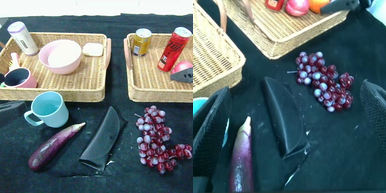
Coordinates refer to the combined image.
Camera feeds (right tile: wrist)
The image puts the eggplant near (241,159) at a depth of 29.5 cm.
The distance from the camera to the surface at (275,117) is 36.3 cm.
In this photo, of the surface at (267,19) and the surface at (279,100), the one closer to the camera is the surface at (279,100).
From the viewpoint of this photo, the surface at (311,107) is 43.4 cm away.
The surface at (294,175) has a depth from the camera of 34.6 cm.
Depth-wise, of the surface at (372,6) and the surface at (280,22), the nearer is the surface at (280,22).
